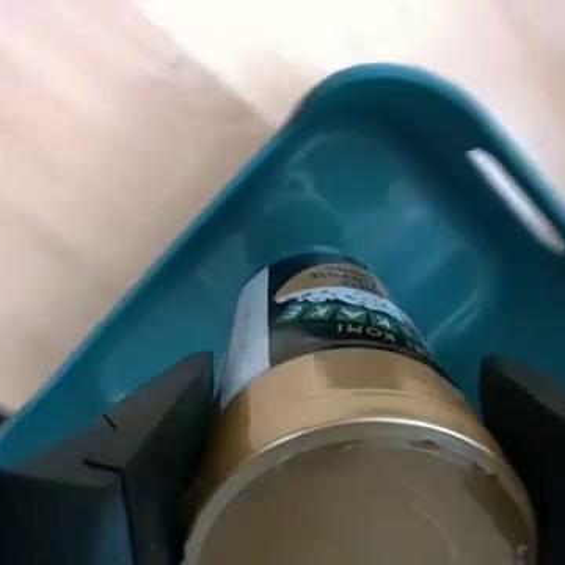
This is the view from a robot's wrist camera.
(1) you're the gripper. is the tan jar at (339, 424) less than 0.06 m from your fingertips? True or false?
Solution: true
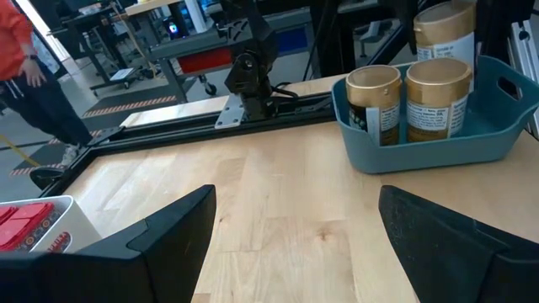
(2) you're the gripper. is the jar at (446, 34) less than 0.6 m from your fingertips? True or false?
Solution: true
